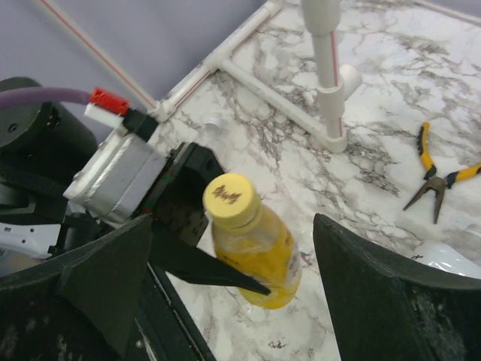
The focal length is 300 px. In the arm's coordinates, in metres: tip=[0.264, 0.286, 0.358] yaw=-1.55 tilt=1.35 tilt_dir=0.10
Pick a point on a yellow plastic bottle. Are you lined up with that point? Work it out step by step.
Yellow plastic bottle: pixel (252, 240)
Going straight down, the gripper lands at: (257, 242)
Gap right in the image ≈ -0.004 m
Gap up in the image ≈ 0.003 m
Image right, in the arm's axes = (cos(yaw), sin(yaw)) = (cos(-1.55), sin(-1.55)) = (0.021, -1.000)
Image up, in the arm's axes = (-sin(yaw), cos(yaw)) = (1.000, 0.021)
Move = gap right * image right + gap up * image up = -0.004 * (0.021, -1.000) + 0.003 * (1.000, 0.021) = (0.003, 0.004) m
Target = tip + move = (0.264, 0.286) + (0.003, 0.004) = (0.267, 0.290) m
Length of the move = sqrt(0.003^2 + 0.004^2) = 0.005 m
Lined up (within 0.02 m)? 0.005 < 0.02, so yes
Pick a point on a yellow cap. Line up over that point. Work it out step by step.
Yellow cap: pixel (231, 197)
Going straight down, the gripper lands at: (257, 242)
Gap right in the image ≈ -0.004 m
Gap up in the image ≈ 0.017 m
Image right, in the arm's axes = (cos(yaw), sin(yaw)) = (cos(-1.55), sin(-1.55)) = (0.021, -1.000)
Image up, in the arm's axes = (-sin(yaw), cos(yaw)) = (1.000, 0.021)
Move = gap right * image right + gap up * image up = -0.004 * (0.021, -1.000) + 0.017 * (1.000, 0.021) = (0.017, 0.004) m
Target = tip + move = (0.264, 0.286) + (0.017, 0.004) = (0.281, 0.290) m
Length of the move = sqrt(0.017^2 + 0.004^2) = 0.017 m
Lined up to begin with (within 0.02 m)? 0.017 < 0.02, so yes
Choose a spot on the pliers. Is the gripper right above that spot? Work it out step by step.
Pliers: pixel (434, 183)
Going straight down, the gripper lands at: (257, 242)
Gap right in the image ≈ 0.187 m
Gap up in the image ≈ 0.137 m
Image right, in the arm's axes = (cos(yaw), sin(yaw)) = (cos(-1.55), sin(-1.55)) = (0.021, -1.000)
Image up, in the arm's axes = (-sin(yaw), cos(yaw)) = (1.000, 0.021)
Move = gap right * image right + gap up * image up = 0.187 * (0.021, -1.000) + 0.137 * (1.000, 0.021) = (0.141, -0.184) m
Target = tip + move = (0.264, 0.286) + (0.141, -0.184) = (0.405, 0.102) m
Length of the move = sqrt(0.141^2 + (-0.184)^2) = 0.232 m
Lined up (within 0.02 m)? 0.232 >= 0.02, so no
